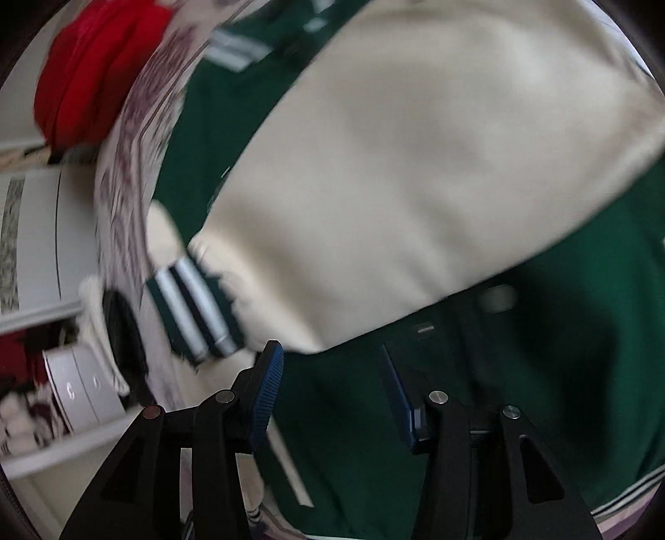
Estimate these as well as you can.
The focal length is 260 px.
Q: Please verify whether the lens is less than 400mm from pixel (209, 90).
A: Yes
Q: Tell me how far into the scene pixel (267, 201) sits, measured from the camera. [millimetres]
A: About 141mm
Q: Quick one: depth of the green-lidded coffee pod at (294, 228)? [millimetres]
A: Not in view
